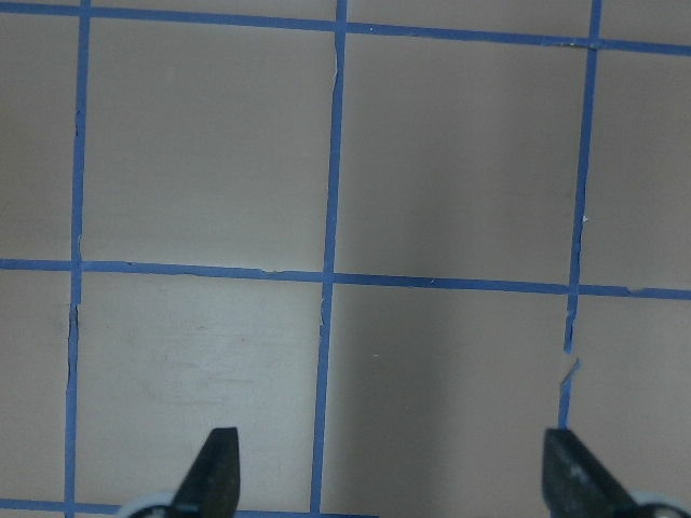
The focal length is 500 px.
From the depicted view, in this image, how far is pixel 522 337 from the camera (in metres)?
0.492

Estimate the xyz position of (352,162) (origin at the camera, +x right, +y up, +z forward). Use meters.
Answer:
(0.004, 0.095, 0.481)

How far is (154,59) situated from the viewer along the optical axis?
0.472m

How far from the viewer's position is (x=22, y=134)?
47.1cm

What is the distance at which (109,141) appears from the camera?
1.555ft

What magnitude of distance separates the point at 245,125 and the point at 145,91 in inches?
3.91

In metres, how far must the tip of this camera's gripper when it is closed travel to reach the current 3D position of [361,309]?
0.327

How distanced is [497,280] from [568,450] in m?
0.371

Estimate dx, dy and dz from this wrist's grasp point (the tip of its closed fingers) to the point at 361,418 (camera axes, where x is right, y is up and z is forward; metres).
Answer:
(0.000, -0.097, 0.332)

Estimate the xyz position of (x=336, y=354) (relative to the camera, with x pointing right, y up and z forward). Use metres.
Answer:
(-0.012, -0.091, 0.489)

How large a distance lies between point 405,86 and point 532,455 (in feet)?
1.258

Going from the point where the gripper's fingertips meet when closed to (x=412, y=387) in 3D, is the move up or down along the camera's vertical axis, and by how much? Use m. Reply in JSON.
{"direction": "down", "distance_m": 0.067}

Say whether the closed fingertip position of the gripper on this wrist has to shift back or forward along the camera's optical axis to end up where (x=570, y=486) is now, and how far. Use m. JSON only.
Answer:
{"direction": "back", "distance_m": 0.033}

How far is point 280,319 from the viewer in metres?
0.486

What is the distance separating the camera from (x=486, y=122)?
1.582 ft

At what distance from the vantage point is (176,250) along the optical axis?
0.480 m

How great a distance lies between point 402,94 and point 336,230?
0.145m

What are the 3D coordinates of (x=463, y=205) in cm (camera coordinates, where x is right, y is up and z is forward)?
(11.2, 5.4, 48.5)

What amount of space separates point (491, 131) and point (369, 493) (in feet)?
1.230

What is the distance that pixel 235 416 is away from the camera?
48.9cm

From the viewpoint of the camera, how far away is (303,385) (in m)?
0.489

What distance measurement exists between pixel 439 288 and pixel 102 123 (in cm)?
35.9
